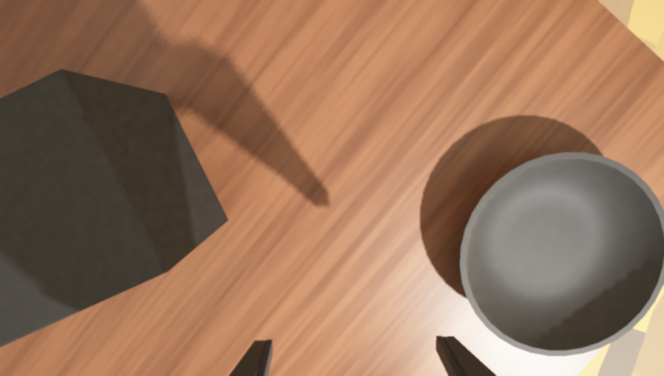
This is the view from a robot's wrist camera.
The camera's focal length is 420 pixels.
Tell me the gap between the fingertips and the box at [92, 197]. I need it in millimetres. about 103 mm
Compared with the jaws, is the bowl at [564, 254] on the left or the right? right
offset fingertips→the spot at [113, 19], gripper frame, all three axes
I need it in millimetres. left: 112 mm, then up: 130 mm, then forward: 72 mm
